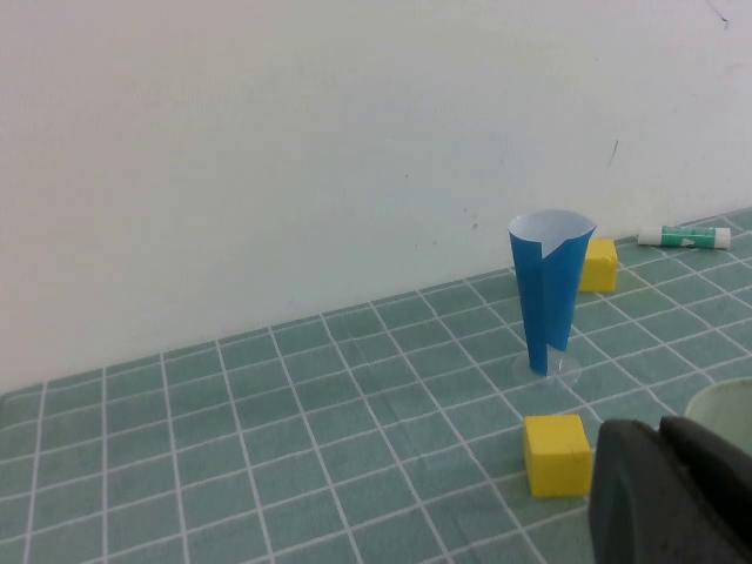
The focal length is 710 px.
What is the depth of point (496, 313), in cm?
67.3
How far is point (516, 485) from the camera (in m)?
0.48
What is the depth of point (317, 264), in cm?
68.3
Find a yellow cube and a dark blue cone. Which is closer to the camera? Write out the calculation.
Yellow cube: pixel (557, 447), depth: about 45.3 cm
Dark blue cone: pixel (549, 240), depth: about 52.8 cm
Depths: 45.3 < 52.8
Closer: yellow cube
